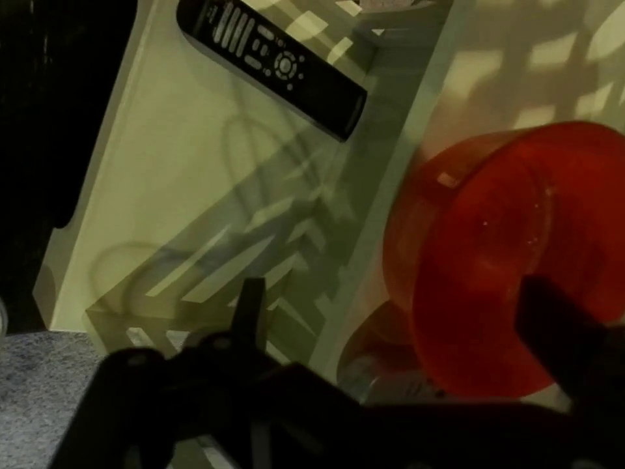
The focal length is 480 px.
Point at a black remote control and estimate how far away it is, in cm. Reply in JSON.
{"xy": [275, 68], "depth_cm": 46.5}
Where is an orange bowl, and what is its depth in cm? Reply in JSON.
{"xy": [511, 241], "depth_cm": 24.2}
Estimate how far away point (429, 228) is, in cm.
17.7
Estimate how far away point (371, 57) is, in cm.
55.8
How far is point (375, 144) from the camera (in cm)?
54.4
